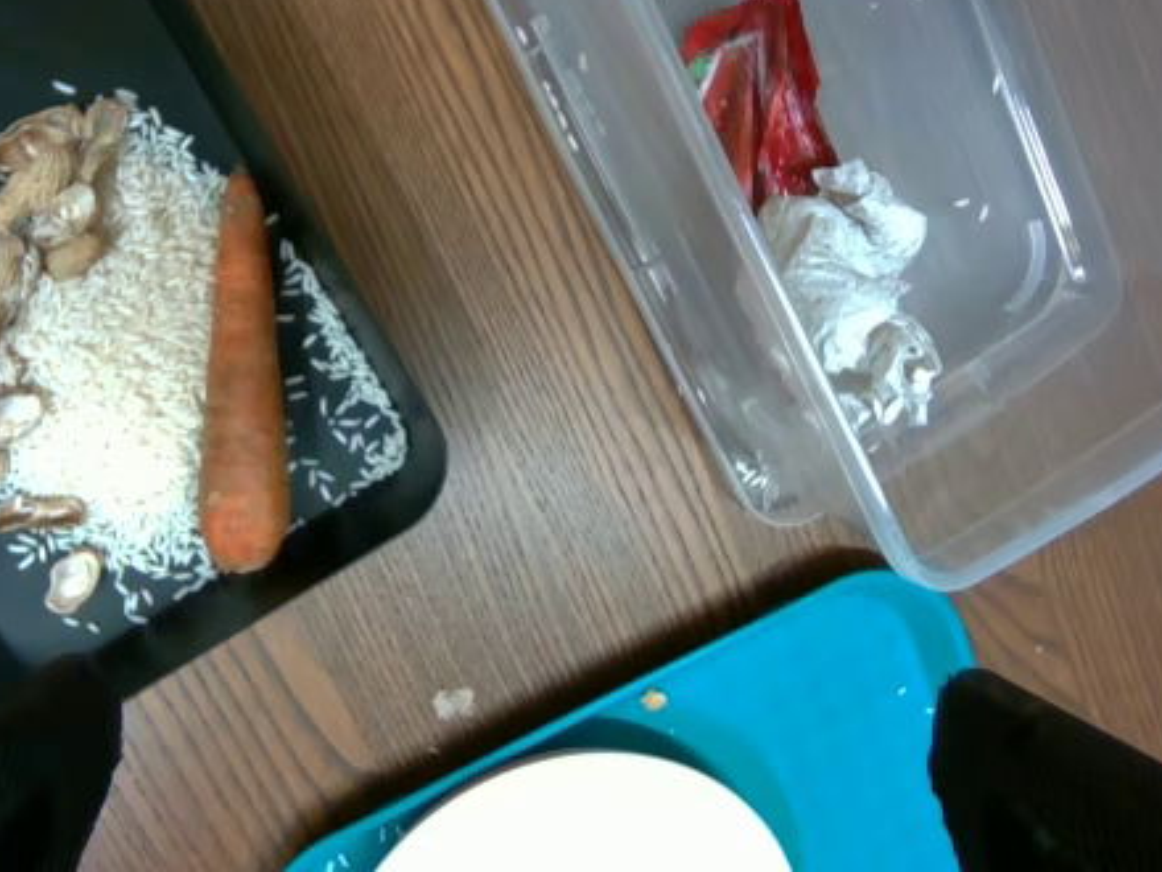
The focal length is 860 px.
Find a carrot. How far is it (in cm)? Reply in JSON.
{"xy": [246, 484], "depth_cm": 26.3}
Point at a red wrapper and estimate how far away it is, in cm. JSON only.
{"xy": [746, 40], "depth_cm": 29.0}
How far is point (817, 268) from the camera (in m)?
0.257
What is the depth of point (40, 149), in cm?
25.8
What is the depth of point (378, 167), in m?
0.293
